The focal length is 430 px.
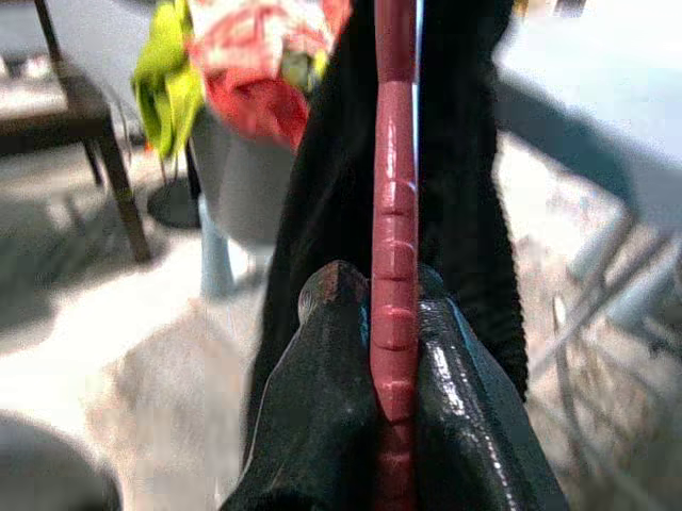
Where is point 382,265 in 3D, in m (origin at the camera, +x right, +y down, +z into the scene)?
(0.006, 0.002, 0.066)

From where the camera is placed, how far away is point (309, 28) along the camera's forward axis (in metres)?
0.619

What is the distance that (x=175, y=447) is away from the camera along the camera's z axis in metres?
0.790

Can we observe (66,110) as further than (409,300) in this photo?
Yes

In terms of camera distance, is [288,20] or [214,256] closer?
[288,20]

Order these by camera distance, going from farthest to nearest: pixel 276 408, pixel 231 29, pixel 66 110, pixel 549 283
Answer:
pixel 549 283, pixel 66 110, pixel 231 29, pixel 276 408

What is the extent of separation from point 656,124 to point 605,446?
80.6 cm

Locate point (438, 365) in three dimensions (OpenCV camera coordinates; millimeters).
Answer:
(14, 16, 61)

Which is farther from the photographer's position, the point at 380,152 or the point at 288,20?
the point at 288,20

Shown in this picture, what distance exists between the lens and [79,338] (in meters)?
0.933

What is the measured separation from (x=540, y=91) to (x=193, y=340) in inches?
33.63

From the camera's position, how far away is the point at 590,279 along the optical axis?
722 millimetres

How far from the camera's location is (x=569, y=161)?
0.317 metres

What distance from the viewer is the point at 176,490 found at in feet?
2.428

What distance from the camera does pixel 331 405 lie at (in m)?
0.055

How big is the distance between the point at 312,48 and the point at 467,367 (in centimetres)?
61.3

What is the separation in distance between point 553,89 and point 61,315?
1.048 meters

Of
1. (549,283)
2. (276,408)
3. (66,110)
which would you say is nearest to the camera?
(276,408)

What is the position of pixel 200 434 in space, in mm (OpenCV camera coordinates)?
(-262, 348, 812)

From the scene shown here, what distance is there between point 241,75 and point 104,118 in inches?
18.51

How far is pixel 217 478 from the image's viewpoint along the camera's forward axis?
2.491 ft

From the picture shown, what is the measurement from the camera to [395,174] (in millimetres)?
71

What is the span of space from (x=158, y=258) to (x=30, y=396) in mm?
408
